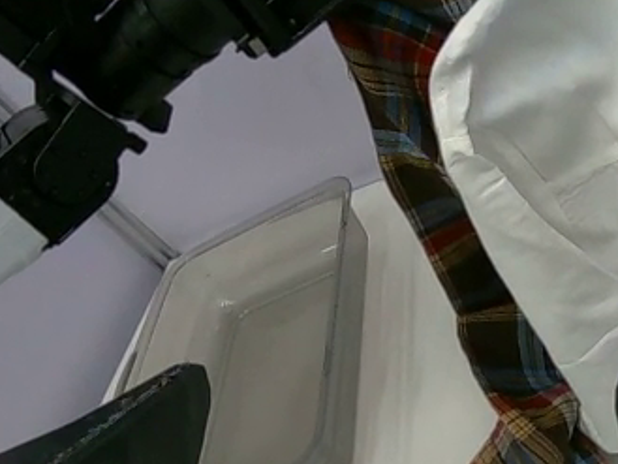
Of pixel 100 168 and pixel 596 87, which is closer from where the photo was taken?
pixel 596 87

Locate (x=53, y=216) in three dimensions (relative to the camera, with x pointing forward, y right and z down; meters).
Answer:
(0.441, -0.143, -0.008)

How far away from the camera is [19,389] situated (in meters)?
1.045

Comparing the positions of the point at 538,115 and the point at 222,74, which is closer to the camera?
the point at 538,115

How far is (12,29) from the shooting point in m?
0.401

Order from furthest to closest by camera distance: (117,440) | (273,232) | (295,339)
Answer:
(273,232) > (295,339) > (117,440)

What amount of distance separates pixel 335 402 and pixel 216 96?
20.46 inches

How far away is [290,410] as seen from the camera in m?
0.815

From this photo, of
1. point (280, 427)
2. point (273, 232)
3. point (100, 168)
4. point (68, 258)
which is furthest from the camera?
point (68, 258)

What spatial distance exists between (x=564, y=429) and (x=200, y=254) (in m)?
0.640

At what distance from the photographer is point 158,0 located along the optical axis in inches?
15.41

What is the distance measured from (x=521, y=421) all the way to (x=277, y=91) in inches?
24.82

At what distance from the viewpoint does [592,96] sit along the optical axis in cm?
32.3

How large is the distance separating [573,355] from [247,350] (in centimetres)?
60.3

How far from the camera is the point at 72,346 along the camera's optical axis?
1.131 metres

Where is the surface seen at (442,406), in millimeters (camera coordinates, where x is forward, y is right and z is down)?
(679, 126, 166)

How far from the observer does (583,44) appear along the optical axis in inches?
12.22

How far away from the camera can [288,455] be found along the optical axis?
2.521 feet

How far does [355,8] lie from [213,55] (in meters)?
0.080

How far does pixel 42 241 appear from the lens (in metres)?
0.444

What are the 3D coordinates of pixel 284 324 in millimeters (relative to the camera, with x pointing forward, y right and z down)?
(945, -29, 118)

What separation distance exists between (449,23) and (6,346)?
0.860 meters

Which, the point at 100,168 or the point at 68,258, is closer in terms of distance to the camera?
the point at 100,168
